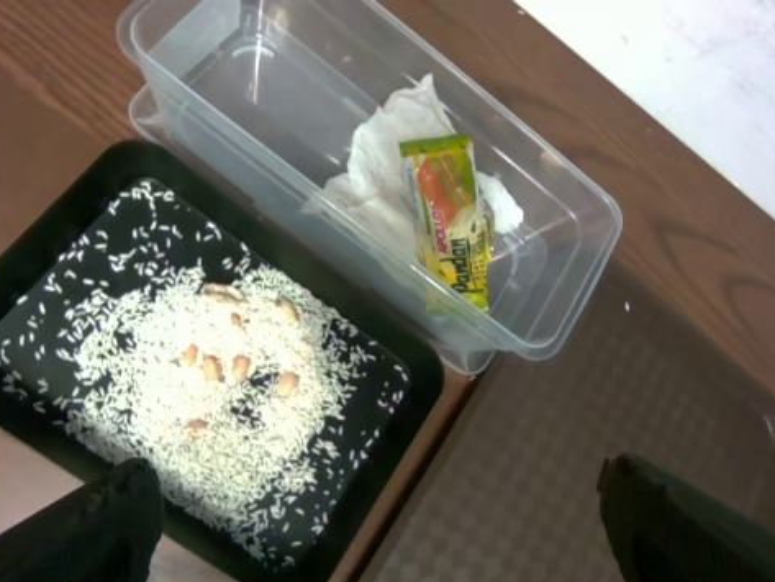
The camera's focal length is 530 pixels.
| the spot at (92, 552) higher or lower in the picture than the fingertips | lower |
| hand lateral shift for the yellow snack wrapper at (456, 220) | 58 mm to the right |
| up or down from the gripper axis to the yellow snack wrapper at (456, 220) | down |
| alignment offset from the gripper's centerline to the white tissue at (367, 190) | 8 mm to the left, 34 mm down |
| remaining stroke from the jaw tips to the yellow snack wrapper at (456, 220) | 310 mm |
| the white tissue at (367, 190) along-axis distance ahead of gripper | 327 mm |
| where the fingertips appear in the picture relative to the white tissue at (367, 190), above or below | below |
